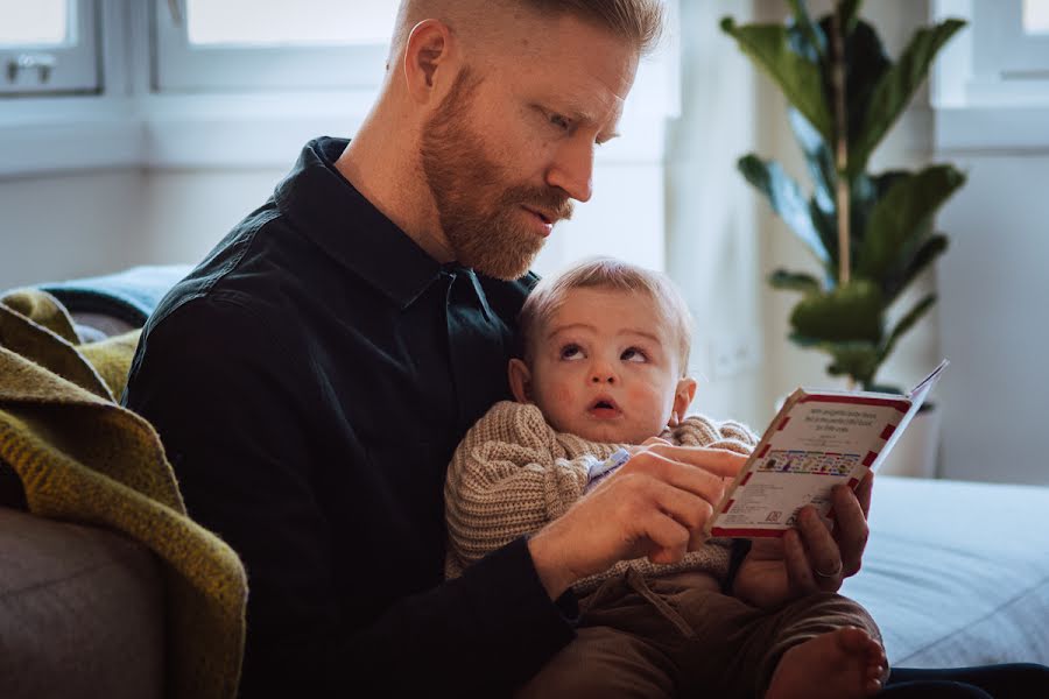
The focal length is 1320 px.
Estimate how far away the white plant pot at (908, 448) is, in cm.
345.5
